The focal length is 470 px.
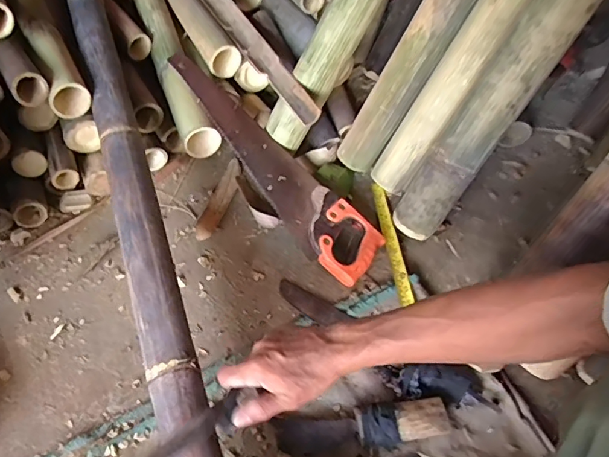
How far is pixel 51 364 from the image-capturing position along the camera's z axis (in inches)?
24.71

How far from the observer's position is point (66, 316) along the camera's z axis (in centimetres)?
67.7

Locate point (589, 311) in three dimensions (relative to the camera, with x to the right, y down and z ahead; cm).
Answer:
(22.3, 6.6, 40.3)

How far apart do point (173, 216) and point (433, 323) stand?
49.9cm

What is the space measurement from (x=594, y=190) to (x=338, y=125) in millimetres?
460

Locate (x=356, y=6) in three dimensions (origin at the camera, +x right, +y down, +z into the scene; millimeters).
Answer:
(73, -324, 725)

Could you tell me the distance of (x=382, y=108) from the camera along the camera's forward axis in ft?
2.63

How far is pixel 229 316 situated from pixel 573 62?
0.96 metres

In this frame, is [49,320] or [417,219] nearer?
[49,320]

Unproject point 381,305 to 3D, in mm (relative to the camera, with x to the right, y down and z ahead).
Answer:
(112, 117, 727)

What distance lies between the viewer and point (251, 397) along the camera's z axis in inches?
20.40

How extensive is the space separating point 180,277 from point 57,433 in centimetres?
27.7

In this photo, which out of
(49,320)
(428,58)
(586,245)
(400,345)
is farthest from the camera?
(428,58)

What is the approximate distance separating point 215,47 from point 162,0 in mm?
264

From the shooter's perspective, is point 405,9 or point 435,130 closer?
point 435,130

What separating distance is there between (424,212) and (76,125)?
1.892 ft

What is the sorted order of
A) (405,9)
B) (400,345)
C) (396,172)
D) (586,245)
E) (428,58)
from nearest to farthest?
(400,345) < (586,245) < (428,58) < (396,172) < (405,9)

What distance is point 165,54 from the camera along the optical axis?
875 millimetres

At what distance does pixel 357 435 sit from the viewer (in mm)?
604

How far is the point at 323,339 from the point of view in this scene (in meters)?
0.53

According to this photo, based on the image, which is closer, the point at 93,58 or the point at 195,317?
the point at 195,317

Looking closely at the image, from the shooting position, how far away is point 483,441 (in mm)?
627

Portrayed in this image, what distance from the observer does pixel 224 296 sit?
0.73 metres
